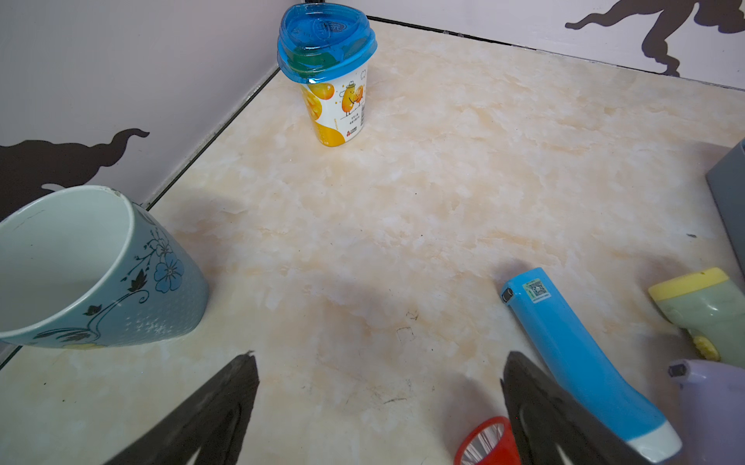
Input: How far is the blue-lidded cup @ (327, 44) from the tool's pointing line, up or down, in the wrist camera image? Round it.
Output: Looks like 12 cm up.
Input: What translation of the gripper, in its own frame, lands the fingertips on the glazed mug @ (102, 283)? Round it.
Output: 13 cm left, 1 cm up and 4 cm forward in the hand's frame.
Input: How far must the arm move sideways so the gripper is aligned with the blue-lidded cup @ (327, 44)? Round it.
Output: From here, 4 cm left.
